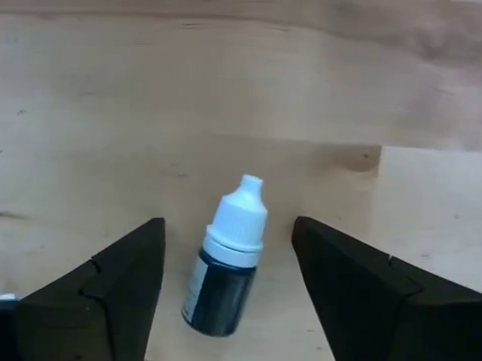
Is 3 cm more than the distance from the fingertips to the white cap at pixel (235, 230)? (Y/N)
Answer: Y
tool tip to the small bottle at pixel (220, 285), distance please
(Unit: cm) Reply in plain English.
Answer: Distance from the claw tips to the small bottle at pixel (220, 285) is estimated at 2.1 cm.
